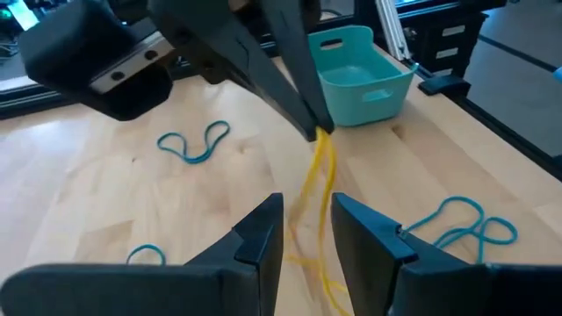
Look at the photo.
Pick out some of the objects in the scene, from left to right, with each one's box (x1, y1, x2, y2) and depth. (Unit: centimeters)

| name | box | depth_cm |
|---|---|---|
| teal string | [156, 120, 230, 164] | 32.6 |
| teal plastic basket | [309, 25, 417, 126] | 28.3 |
| teal string | [402, 196, 518, 263] | 21.7 |
| black drawer cabinet | [405, 12, 487, 77] | 54.6 |

